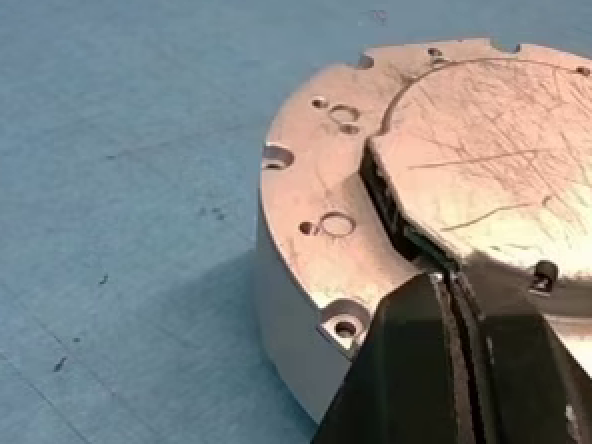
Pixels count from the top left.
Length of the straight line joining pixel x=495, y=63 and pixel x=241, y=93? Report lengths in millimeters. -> ~82 mm
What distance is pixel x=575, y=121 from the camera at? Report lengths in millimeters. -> ~132 mm
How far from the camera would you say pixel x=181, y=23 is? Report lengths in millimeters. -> ~231 mm
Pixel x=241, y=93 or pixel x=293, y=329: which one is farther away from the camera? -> pixel x=241, y=93
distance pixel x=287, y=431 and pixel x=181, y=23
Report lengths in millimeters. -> ~141 mm
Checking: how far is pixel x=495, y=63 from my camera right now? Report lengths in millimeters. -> ~145 mm
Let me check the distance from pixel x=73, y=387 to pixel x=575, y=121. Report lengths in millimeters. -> ~94 mm
